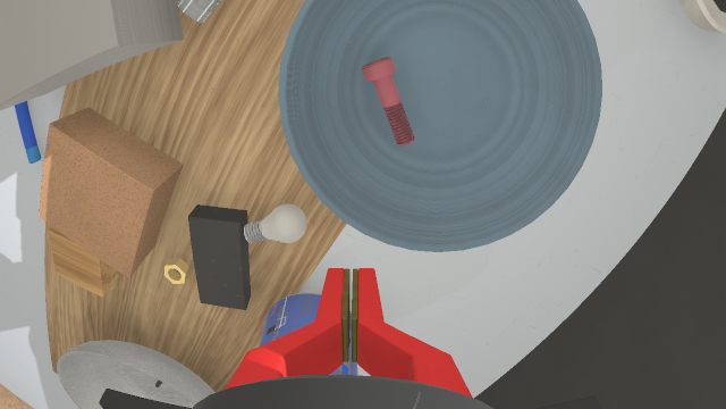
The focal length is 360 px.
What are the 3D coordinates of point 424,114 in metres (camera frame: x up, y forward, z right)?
(0.047, 0.184, 0.032)

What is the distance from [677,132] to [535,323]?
190 mm

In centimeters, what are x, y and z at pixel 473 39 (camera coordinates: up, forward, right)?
(8.5, 16.6, 5.7)

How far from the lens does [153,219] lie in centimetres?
18.7

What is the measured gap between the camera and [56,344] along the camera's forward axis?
280 mm

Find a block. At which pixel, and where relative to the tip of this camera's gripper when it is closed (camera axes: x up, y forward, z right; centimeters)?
(220, 256), offset (0.0, 7.8, -8.2)

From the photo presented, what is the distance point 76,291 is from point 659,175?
48.7 cm

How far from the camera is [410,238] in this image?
0.181 metres

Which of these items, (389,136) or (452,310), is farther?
(452,310)

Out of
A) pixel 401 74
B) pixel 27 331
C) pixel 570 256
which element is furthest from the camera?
pixel 27 331

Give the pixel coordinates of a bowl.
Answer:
[464,109]

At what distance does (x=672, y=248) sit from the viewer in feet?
1.049

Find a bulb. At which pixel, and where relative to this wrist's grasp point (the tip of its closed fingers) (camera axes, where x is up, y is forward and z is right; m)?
(278, 225), offset (0.020, 0.065, -0.042)

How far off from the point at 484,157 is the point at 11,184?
0.357 meters

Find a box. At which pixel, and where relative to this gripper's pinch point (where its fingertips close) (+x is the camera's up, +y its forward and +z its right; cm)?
(106, 189), offset (3.9, 3.2, -13.3)

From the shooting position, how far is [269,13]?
16.2cm

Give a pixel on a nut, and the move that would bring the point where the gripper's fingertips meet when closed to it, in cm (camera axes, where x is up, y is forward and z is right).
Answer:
[174,274], offset (-1.8, 10.0, -12.9)

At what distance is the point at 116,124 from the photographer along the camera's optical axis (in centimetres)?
18.2

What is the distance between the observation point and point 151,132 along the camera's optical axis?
0.612 feet

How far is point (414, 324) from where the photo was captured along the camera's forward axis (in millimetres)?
258

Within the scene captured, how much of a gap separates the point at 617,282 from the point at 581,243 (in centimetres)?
23.3

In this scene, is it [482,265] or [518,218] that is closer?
[518,218]

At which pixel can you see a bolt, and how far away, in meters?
(389, 98), 0.167 meters
